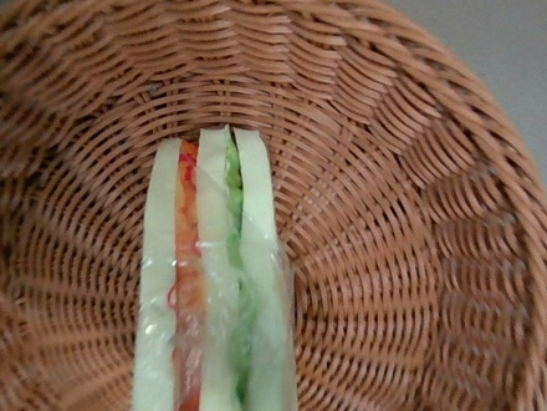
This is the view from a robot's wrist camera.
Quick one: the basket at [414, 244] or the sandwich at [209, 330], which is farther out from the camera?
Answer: The basket
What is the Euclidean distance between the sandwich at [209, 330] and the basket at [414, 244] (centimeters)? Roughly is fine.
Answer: Approximately 11 centimetres
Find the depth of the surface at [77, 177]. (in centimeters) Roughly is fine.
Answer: Approximately 23 centimetres
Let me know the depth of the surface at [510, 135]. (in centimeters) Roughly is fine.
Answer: Approximately 18 centimetres
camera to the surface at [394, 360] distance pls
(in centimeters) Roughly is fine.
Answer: Approximately 23 centimetres
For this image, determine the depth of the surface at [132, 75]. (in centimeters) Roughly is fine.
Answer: Approximately 22 centimetres
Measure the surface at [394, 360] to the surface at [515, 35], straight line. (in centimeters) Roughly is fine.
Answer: Approximately 16 centimetres
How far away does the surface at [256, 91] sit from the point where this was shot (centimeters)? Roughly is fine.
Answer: Approximately 22 centimetres
